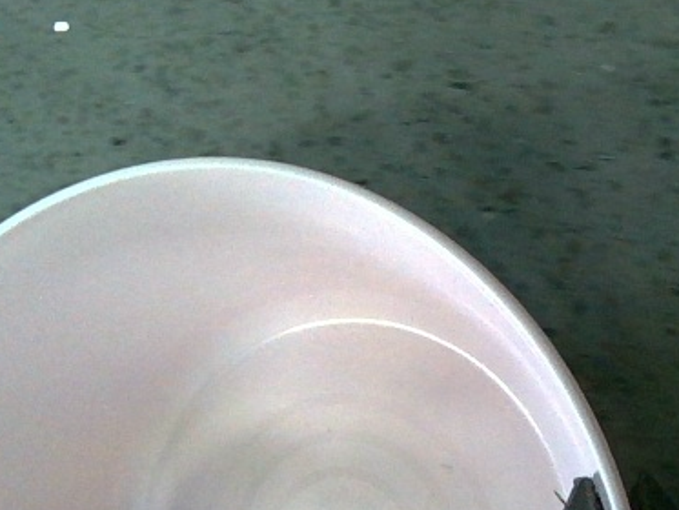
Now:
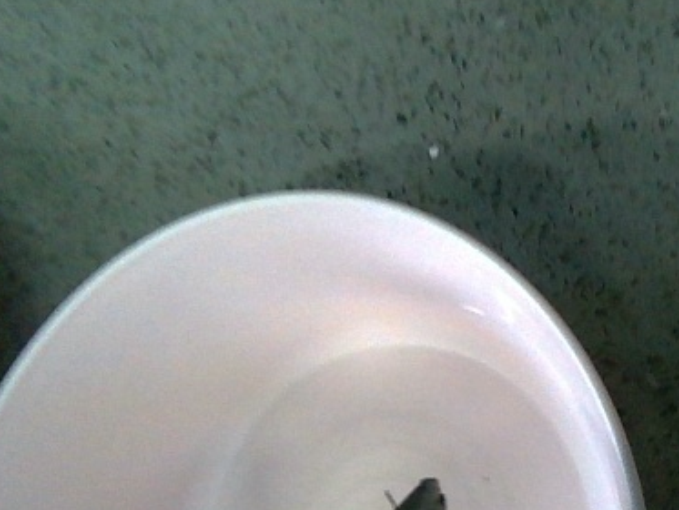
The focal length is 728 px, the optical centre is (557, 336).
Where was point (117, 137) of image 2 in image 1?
out of view
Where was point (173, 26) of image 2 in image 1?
out of view
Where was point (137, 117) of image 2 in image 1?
out of view
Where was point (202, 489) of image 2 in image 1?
out of view
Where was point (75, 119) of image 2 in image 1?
out of view
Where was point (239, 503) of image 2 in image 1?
out of view
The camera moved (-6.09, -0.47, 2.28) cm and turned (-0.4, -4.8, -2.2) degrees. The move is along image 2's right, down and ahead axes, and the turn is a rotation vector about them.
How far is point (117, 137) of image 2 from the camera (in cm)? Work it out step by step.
In image 1: out of view, so can't triangulate
Depth by eye ≈ 19.4 cm
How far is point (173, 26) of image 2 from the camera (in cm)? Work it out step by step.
In image 1: out of view, so can't triangulate
Depth by eye ≈ 19.9 cm
